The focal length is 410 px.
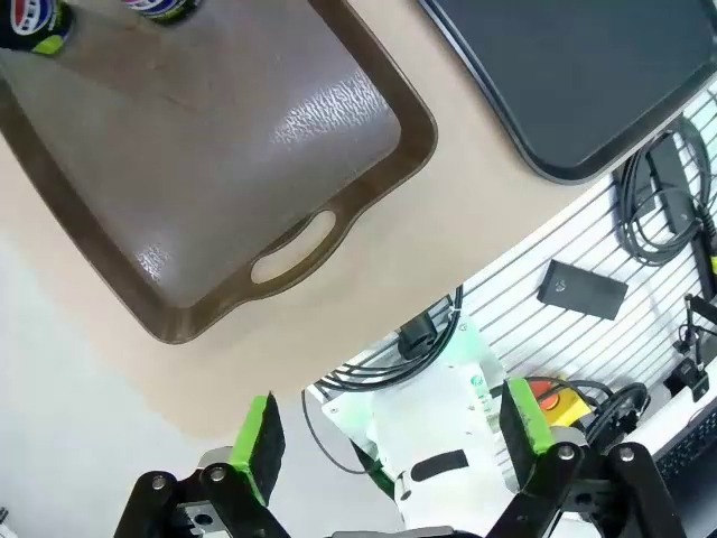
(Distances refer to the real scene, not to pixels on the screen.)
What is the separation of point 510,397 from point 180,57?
312mm

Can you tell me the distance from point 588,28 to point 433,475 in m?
0.446

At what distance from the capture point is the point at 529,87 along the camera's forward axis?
0.289 m

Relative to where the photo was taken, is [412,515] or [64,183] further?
[412,515]

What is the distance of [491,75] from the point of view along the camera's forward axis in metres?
0.284

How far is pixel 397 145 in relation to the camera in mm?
301

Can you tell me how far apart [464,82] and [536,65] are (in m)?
0.067

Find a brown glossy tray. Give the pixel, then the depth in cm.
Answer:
(224, 168), 29.7 cm

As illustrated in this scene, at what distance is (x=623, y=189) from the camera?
0.465 metres

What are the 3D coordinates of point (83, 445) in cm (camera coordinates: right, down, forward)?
(-109.0, 67.7, 125.1)

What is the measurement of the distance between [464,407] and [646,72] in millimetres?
422

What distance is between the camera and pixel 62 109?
263mm

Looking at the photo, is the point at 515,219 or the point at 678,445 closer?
the point at 515,219

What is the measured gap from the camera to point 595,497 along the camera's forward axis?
86 millimetres

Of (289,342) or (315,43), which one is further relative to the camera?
(289,342)

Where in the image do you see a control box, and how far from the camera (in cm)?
(448, 415), 45.1 cm

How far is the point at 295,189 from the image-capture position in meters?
0.307

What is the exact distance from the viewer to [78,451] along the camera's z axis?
1.261 meters

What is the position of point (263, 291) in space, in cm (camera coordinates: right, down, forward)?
(-7.2, 1.3, 30.6)
